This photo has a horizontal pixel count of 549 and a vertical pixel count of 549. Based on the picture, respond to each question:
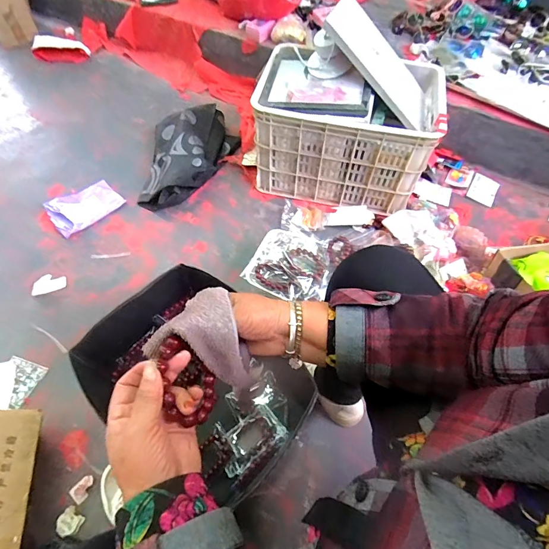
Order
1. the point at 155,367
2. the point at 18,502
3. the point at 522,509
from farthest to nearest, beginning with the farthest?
the point at 18,502, the point at 155,367, the point at 522,509

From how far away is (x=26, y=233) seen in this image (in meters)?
1.07

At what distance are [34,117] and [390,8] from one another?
1584 millimetres

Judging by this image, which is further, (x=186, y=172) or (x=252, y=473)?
(x=186, y=172)

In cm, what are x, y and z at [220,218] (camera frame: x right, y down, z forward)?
(-17.4, -17.9, 112.7)

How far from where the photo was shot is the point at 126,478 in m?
0.27

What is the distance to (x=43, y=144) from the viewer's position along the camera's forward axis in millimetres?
1313

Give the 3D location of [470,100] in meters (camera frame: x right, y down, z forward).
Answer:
(0.635, -0.564, 1.144)

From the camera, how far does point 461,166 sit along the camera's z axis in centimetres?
123.9

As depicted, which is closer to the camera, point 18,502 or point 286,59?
point 18,502

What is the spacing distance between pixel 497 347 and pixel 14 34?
2.34 meters

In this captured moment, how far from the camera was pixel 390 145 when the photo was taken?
93.3 cm

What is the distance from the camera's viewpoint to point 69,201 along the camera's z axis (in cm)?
110.7

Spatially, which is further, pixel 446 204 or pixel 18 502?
pixel 446 204

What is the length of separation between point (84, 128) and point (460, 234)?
4.553 feet

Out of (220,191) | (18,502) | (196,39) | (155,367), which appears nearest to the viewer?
(155,367)

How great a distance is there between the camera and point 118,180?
1.19 m

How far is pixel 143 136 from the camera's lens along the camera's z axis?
136.6cm

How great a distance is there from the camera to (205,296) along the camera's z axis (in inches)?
14.54

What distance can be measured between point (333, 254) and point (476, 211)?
0.60 m

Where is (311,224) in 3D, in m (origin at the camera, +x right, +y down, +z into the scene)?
(0.115, -0.156, 1.096)

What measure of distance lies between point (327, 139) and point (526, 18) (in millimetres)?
1159

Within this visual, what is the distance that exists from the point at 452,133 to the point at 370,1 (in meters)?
0.82
